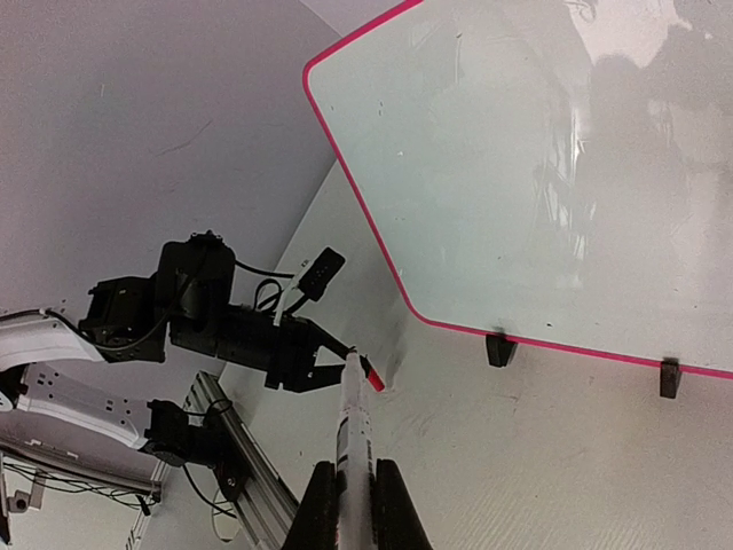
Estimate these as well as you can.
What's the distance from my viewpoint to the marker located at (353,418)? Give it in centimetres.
around 10.7 cm
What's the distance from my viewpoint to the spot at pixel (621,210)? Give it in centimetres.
around 19.6 cm
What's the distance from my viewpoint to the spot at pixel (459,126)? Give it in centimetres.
around 23.6 cm
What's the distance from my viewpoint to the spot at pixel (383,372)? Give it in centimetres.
around 45.1 cm
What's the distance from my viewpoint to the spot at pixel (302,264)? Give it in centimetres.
around 70.1 cm
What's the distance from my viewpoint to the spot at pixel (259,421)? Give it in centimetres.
around 58.1 cm
